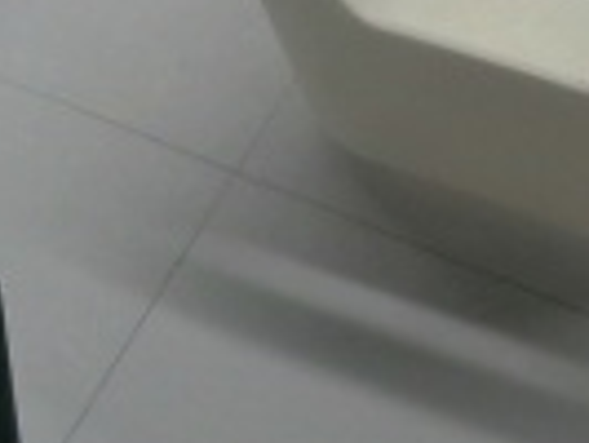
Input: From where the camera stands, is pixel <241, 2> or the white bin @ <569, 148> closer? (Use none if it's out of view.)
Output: the white bin @ <569, 148>
